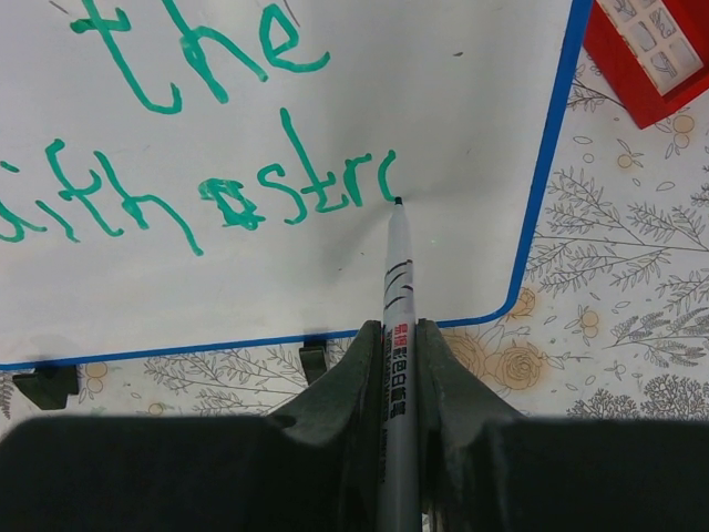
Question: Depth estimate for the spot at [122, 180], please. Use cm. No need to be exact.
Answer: 18 cm

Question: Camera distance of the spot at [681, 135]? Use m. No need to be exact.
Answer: 0.27 m

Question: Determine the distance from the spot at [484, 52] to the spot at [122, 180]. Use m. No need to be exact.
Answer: 0.13 m

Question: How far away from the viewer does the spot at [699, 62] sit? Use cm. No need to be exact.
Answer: 27 cm

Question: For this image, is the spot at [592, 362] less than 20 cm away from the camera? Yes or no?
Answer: no

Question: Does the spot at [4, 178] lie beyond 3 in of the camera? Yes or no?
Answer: yes

